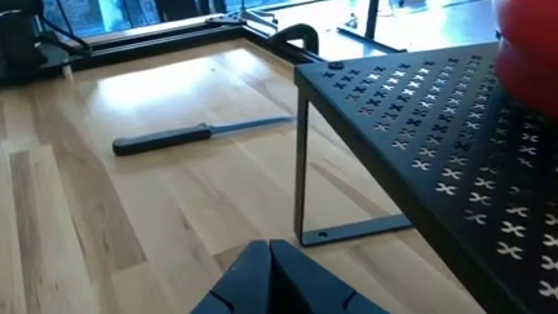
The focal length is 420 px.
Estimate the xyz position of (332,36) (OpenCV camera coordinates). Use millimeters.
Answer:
(442, -1015, 3687)

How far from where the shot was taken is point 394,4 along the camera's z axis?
13.644 ft

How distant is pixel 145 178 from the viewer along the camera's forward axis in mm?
395

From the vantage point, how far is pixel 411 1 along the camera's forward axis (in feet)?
14.201

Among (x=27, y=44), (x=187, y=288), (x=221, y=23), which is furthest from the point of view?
(x=221, y=23)

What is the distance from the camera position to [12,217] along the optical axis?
341 millimetres

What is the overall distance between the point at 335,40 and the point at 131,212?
3485mm

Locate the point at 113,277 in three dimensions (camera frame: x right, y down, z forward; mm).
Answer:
(-121, 87, 289)

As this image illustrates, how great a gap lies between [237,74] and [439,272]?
0.420 meters

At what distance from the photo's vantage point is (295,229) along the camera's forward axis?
326mm

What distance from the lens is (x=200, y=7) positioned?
2998mm

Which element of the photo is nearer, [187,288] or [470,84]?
[470,84]

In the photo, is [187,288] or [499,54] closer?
[499,54]

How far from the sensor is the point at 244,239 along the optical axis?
12.86 inches

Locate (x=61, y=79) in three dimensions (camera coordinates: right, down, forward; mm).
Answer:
(-334, -120, 616)

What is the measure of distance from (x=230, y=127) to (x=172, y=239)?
0.185 meters

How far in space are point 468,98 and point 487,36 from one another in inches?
154.00

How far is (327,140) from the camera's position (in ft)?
1.518

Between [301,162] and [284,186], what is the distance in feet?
0.361

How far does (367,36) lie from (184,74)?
321.6 centimetres

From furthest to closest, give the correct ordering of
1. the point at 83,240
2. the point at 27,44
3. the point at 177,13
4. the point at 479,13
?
the point at 479,13, the point at 177,13, the point at 27,44, the point at 83,240

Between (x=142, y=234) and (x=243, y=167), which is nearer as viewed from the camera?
(x=142, y=234)

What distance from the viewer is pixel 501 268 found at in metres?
0.126
